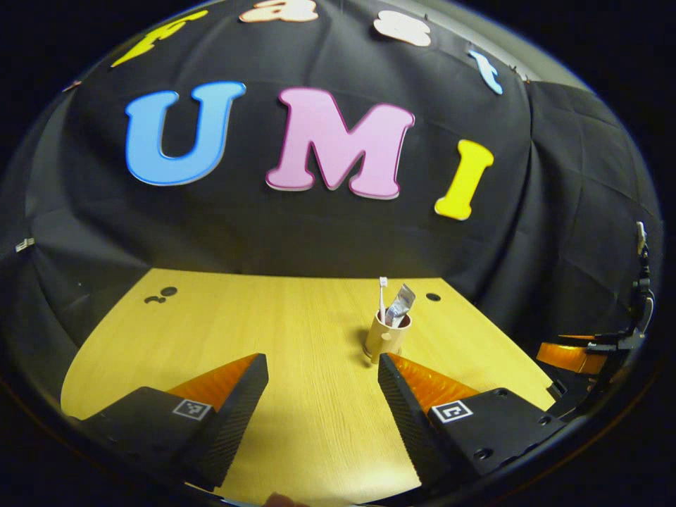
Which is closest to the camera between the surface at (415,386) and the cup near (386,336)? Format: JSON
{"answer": "surface at (415,386)"}
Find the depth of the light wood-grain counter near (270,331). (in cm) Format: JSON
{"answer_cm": 46.1}
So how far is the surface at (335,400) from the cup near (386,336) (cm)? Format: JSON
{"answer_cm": 16.2}
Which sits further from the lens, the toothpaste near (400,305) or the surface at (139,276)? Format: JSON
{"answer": "surface at (139,276)"}
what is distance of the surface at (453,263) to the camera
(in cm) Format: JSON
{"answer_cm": 78.6}
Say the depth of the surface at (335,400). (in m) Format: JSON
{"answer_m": 0.310}
